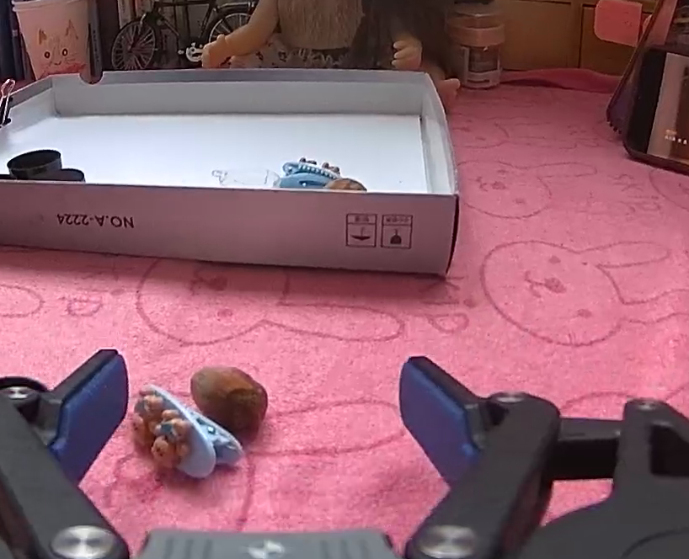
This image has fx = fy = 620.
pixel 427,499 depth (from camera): 0.160 meters.
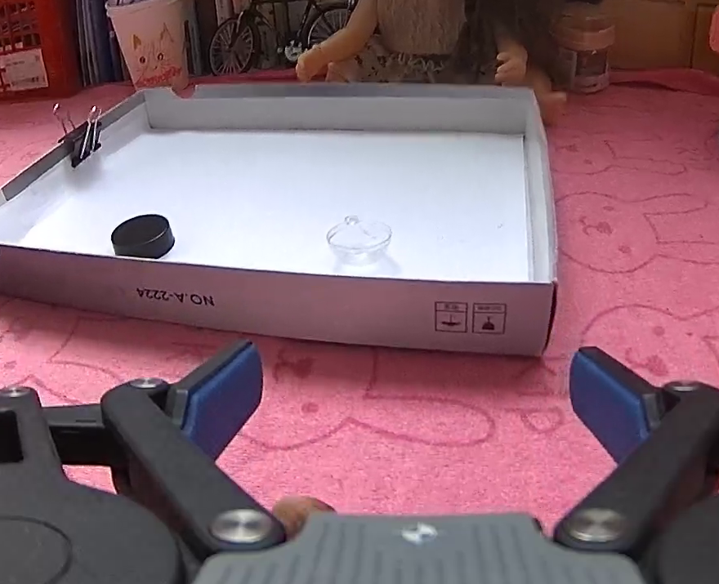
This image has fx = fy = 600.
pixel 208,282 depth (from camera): 0.238 meters.
